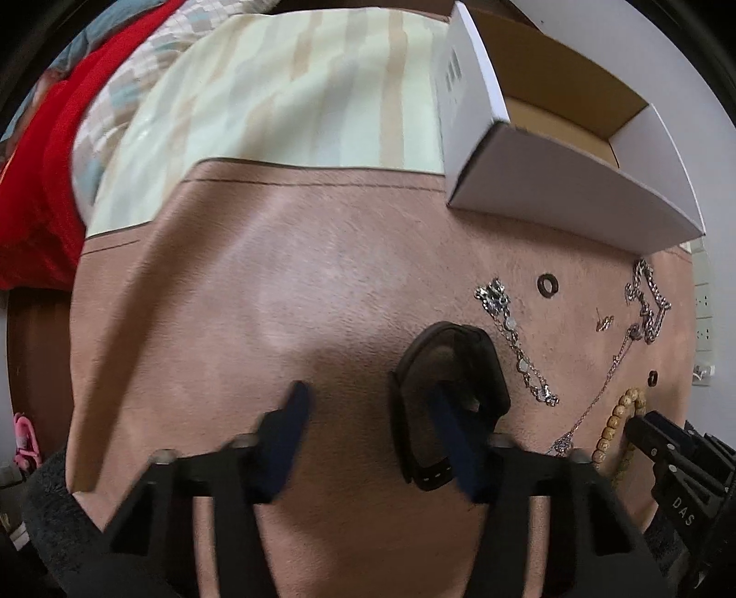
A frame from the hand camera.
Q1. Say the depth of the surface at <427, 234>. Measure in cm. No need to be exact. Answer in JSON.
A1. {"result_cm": 14}

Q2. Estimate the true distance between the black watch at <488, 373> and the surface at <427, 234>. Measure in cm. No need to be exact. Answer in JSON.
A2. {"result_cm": 7}

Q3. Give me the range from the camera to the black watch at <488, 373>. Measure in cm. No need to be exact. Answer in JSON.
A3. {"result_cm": 10}

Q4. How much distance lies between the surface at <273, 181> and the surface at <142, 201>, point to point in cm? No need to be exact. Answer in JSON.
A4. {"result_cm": 10}

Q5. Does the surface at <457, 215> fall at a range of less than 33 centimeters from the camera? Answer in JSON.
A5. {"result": true}

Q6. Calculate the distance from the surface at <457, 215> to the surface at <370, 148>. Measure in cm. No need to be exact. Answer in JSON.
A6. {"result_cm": 6}

